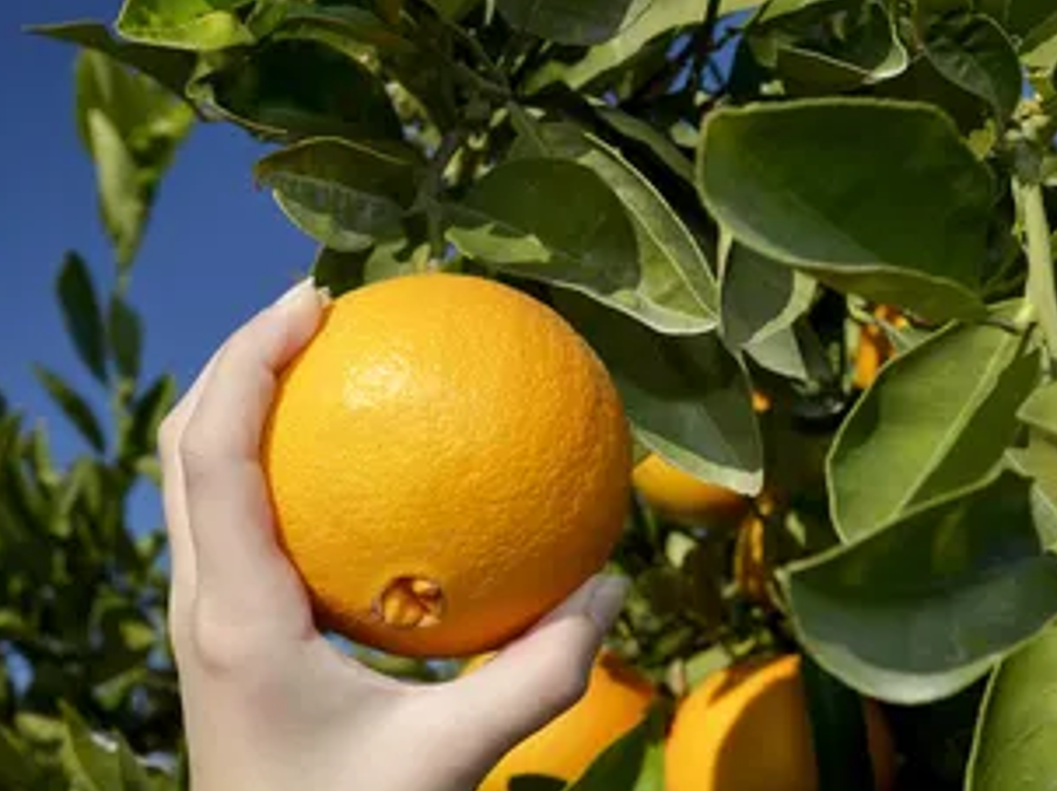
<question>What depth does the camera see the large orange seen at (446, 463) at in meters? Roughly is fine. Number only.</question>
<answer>0.63</answer>
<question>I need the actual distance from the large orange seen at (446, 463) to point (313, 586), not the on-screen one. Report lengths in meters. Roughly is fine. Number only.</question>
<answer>0.05</answer>
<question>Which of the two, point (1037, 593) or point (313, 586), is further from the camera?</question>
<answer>point (313, 586)</answer>
